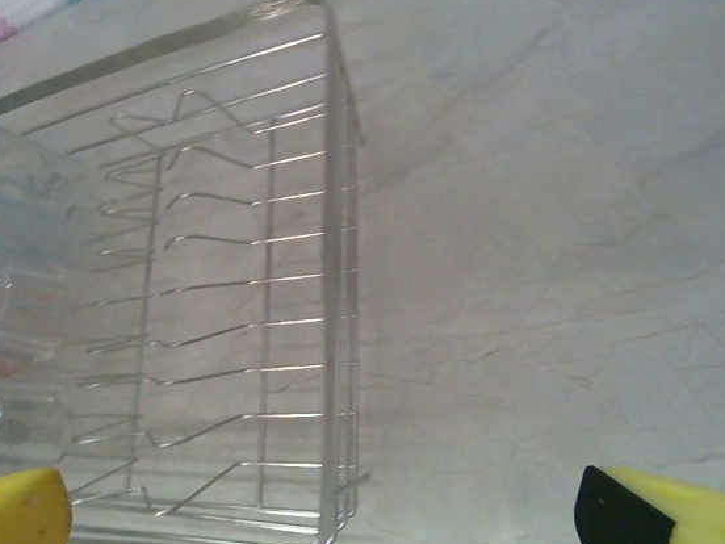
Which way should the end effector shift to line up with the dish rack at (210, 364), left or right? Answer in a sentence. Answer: To bring the tool in line with the dish rack, nudge it left.
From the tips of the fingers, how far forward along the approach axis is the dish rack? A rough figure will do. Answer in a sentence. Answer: Ignoring sideways offset, the dish rack is ahead of the fingertips along the gripper's pointing direction by 10 inches.
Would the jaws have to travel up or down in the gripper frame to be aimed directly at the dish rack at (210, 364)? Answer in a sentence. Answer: To aim directly at the dish rack at (210, 364), the end effector must shift, in its own frame, down.
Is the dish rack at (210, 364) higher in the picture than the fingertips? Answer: Yes.
